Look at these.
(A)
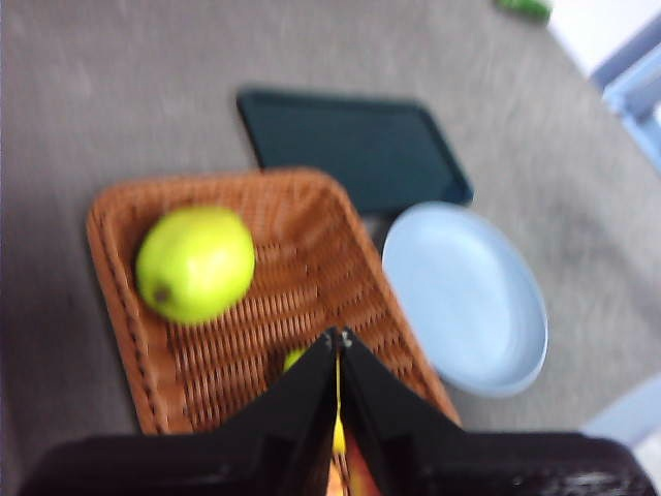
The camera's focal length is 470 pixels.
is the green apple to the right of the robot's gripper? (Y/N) N
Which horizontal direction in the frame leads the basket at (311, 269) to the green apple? left
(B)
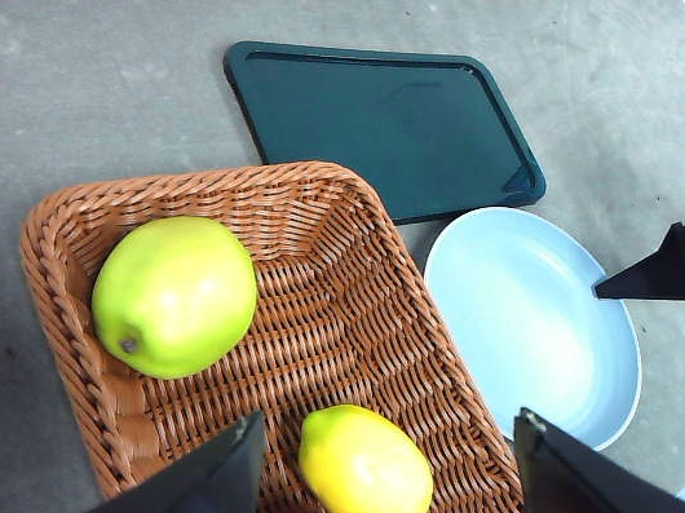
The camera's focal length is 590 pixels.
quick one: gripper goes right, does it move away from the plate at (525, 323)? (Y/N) N
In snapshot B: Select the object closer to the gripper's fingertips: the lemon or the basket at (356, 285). the lemon
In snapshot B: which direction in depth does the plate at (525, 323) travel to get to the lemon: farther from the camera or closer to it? closer
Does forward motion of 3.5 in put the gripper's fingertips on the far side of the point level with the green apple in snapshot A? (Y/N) N
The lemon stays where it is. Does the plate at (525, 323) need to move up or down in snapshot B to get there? down
